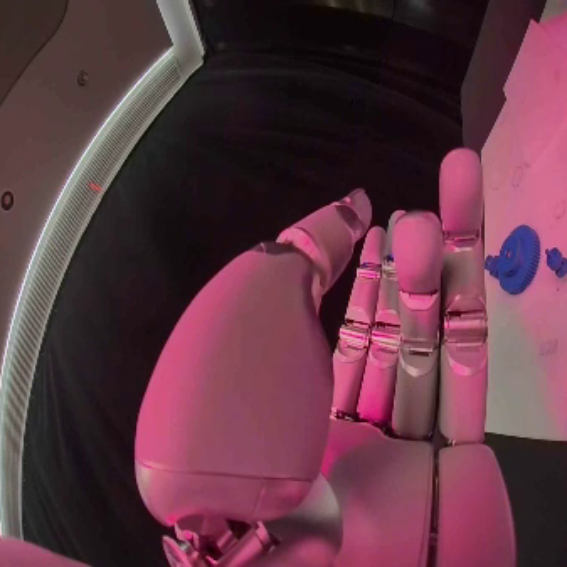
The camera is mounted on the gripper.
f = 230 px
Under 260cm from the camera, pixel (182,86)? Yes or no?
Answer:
Yes
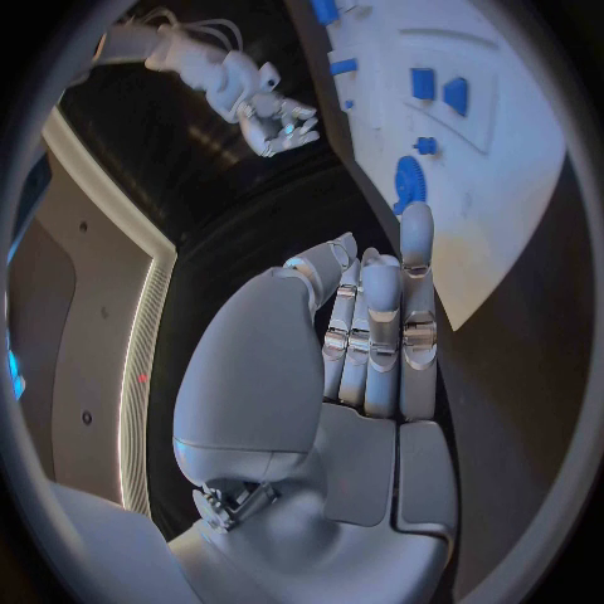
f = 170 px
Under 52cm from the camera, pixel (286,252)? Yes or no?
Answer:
No
